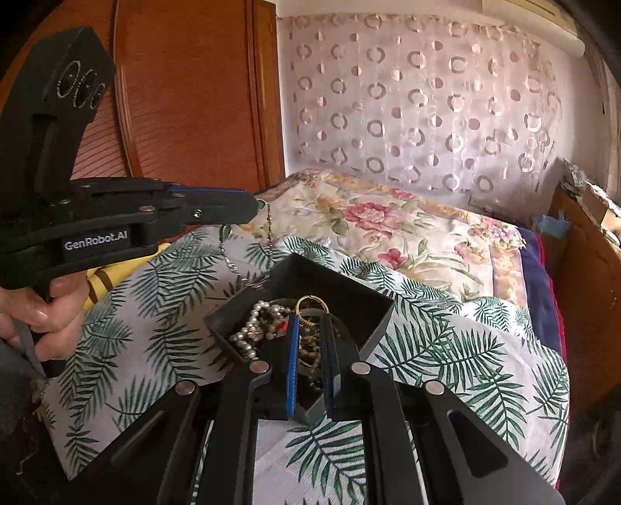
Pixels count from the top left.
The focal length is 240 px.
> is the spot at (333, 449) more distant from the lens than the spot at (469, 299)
No.
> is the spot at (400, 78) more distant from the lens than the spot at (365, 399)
Yes.
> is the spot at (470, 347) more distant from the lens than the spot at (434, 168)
No.
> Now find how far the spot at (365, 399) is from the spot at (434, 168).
196.7 centimeters.
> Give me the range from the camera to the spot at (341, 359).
8.7 centimeters.
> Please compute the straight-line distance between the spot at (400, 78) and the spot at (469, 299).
164.7 centimeters.
